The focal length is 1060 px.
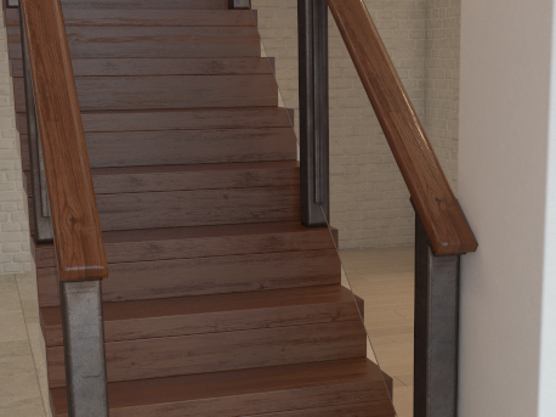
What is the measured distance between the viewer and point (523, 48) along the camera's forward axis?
2.32 metres

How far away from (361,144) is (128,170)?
936 mm

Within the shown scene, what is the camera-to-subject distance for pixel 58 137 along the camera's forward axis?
260 centimetres

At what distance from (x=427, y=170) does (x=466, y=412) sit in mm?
630

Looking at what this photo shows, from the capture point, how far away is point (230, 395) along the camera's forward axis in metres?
3.01

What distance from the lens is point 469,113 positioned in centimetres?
259

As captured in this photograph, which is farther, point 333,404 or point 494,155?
point 333,404

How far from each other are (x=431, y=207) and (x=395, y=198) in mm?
309

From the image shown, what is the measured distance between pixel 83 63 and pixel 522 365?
2258mm

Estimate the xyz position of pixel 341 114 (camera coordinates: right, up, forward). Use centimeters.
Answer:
(20, 29, 333)

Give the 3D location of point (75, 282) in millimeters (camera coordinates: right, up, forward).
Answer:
(-455, -169, 2405)

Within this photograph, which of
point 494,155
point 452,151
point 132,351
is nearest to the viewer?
point 494,155

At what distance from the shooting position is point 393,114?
2.87 metres

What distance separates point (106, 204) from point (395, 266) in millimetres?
1124

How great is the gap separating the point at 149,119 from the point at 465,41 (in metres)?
1.56

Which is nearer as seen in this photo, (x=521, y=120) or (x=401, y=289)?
(x=521, y=120)

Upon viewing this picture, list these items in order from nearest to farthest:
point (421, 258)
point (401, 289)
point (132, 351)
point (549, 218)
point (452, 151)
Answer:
point (549, 218), point (421, 258), point (401, 289), point (132, 351), point (452, 151)

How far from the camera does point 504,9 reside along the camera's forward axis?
240 cm

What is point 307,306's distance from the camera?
3.31 metres

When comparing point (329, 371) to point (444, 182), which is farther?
point (329, 371)

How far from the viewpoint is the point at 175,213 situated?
367 centimetres

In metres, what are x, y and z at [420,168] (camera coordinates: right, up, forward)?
(0.37, 0.10, 2.73)

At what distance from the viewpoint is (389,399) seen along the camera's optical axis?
3.15 m
